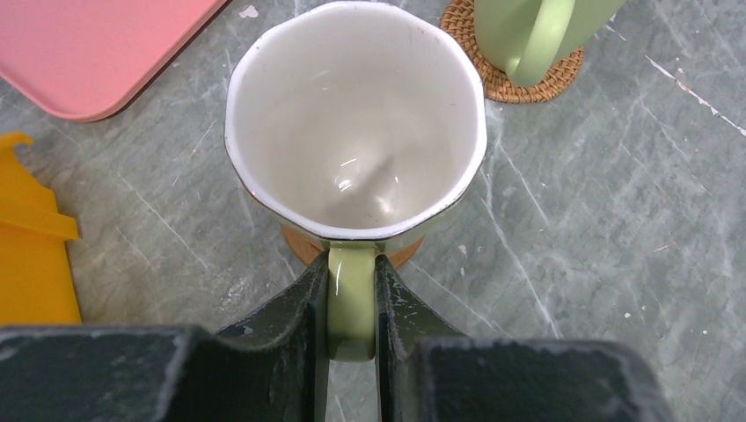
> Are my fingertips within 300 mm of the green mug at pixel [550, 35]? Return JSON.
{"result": true}
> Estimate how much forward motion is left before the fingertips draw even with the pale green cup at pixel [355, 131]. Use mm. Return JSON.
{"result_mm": 55}
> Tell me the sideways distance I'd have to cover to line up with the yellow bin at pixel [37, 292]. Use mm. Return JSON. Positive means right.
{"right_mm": -165}
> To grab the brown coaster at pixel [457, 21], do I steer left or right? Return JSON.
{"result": "right"}
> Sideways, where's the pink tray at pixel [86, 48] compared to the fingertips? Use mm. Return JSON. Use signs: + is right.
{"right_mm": -192}
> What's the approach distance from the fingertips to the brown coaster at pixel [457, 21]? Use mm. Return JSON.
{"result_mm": 190}
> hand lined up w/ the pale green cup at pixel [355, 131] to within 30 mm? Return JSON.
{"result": true}
